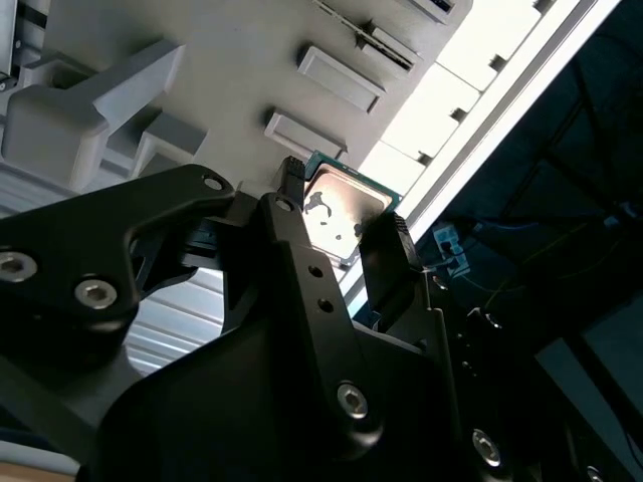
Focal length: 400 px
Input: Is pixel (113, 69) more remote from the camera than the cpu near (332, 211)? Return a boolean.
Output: true
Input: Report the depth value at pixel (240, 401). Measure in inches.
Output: roughly 2.5in
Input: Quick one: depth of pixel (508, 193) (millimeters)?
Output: roughly 1241mm
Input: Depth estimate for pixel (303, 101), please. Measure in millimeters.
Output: roughly 269mm
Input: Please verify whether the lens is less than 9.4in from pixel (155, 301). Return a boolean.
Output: false
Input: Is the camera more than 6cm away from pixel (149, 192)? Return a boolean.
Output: true
